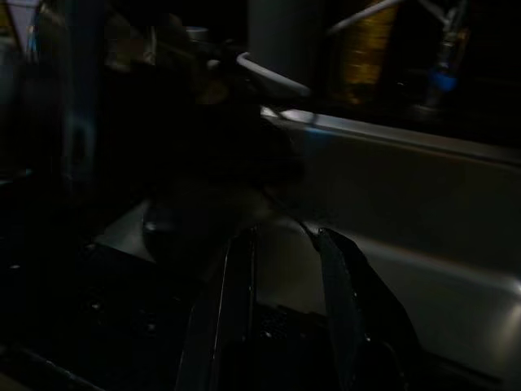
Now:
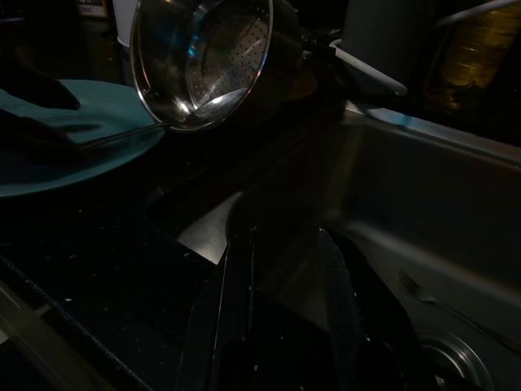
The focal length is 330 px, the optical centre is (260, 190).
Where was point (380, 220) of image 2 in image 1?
[308, 212]
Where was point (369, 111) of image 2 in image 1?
[282, 113]
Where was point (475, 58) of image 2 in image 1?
[363, 59]
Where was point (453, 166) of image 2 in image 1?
[359, 153]
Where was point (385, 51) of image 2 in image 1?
[286, 58]
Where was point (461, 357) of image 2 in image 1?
hidden
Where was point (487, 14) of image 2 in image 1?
[362, 22]
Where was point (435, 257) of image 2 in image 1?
[360, 238]
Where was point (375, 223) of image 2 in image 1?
[304, 216]
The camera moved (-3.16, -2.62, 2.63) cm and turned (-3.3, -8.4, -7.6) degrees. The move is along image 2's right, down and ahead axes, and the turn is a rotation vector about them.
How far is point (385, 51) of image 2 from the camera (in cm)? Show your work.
In image 1: (286, 58)
Lens distortion: small
With the camera's turn undone = (286, 58) rotated by (3.3, 8.4, 7.6) degrees = (356, 40)
Shift in x = 356 - 385 = -29 px
Pixels from centre = 356 - 260 = 96 px
Depth = (focal length * move right - pixels from centre * move ahead) / shift = (330 * (-3.16) - 96 * 2.63) / (-29) = (-1042.8 - 252.48) / (-29) = -1295.28 / (-29) = 44.7 cm
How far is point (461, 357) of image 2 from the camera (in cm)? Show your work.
In image 1: hidden, so can't triangulate
Depth by eye: about 41.0 cm
